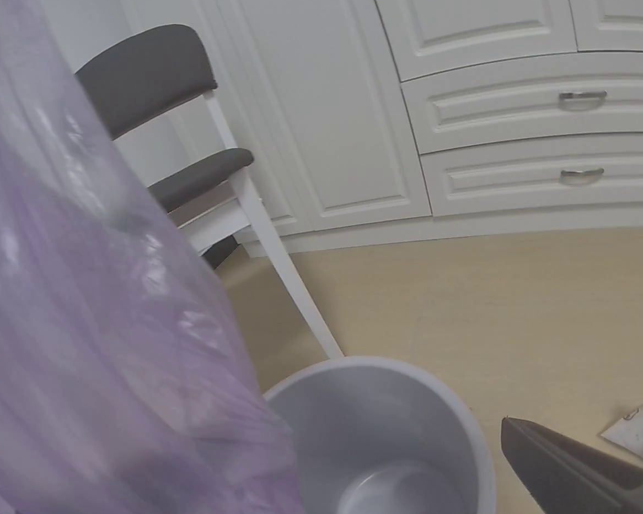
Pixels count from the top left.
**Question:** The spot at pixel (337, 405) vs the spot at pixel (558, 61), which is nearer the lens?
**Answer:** spot at pixel (337, 405)

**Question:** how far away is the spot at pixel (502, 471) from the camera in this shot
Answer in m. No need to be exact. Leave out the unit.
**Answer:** 0.27

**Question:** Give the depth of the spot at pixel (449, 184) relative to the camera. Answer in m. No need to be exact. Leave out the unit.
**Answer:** 0.69

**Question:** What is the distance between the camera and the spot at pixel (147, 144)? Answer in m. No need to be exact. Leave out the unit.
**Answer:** 0.96

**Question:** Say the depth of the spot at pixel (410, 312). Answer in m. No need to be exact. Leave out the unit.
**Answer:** 0.61

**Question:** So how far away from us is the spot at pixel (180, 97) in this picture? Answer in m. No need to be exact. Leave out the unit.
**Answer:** 0.59

